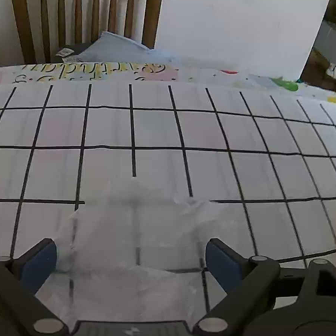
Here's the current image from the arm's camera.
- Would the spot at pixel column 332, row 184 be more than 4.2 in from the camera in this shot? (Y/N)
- Y
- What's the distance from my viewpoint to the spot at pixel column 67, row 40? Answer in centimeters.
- around 80.9 cm
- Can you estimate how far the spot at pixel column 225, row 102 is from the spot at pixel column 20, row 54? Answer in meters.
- around 0.881 m
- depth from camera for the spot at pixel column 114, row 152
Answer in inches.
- around 8.1 in
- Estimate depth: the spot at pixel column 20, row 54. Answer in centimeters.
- around 84.2 cm
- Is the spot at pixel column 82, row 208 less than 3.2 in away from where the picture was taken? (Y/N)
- N
